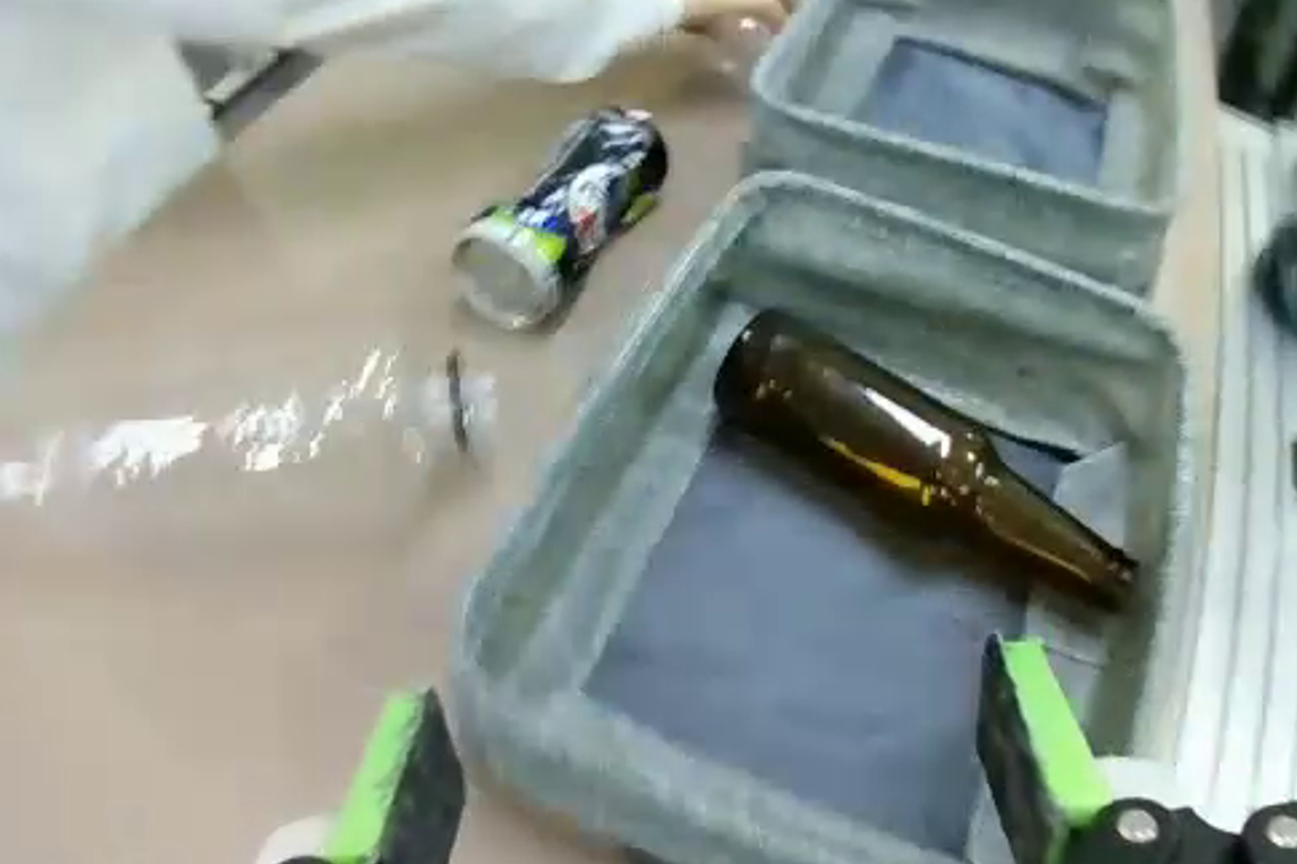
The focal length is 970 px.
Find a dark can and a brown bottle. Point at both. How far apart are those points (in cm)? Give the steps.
Dark can: pixel (530, 247), depth ≈ 43.7 cm
Brown bottle: pixel (790, 386), depth ≈ 40.7 cm
Offset across the image ≈ 13.2 cm
Depth offset = 43.7 - 40.7 = 3.0 cm
Straight-line distance = √(offset across the image² + depth offset²) = √(13.2² + 3.0²) = 13.5 cm
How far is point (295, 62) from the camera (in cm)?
206.7
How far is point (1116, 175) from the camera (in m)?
0.54
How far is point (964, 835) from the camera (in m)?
0.33
